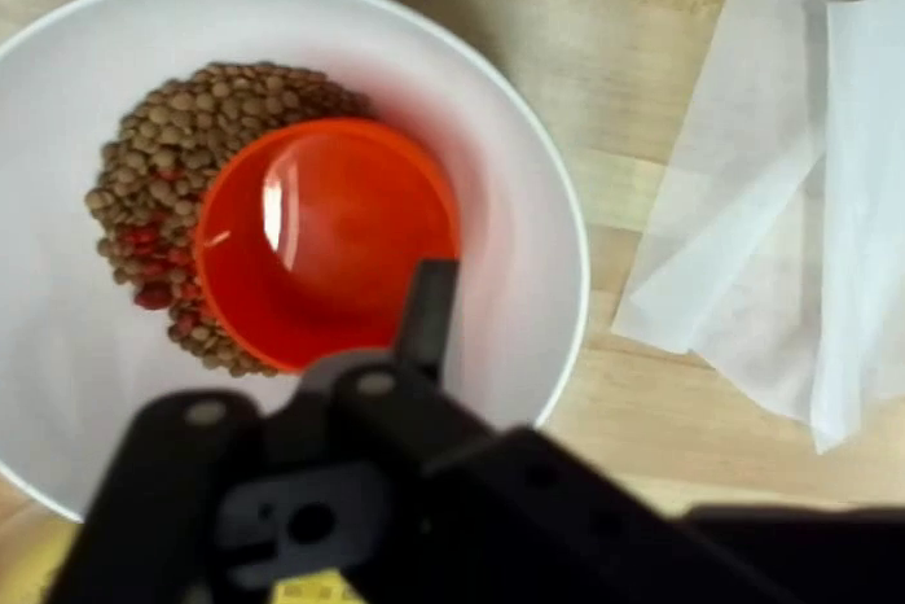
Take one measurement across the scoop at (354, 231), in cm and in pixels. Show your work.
Physical span ≈ 7.9 cm
Opposite edges: (195, 277), (455, 203)
Span in pixels = √((455 - 195)² + (277 - 203)²) = 270 px
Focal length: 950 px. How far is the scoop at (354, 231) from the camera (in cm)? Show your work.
Distance from the camera = focal length · physical span / span in pixels = 950 · 7.9 / 270 = 27.8 cm
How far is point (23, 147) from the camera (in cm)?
25.9
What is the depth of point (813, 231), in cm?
35.0
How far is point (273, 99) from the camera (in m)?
0.285
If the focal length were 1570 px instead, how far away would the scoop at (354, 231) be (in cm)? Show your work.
Distance from the camera = focal length · physical span / span in pixels = 1570 · 7.9 / 270 = 45.9 cm
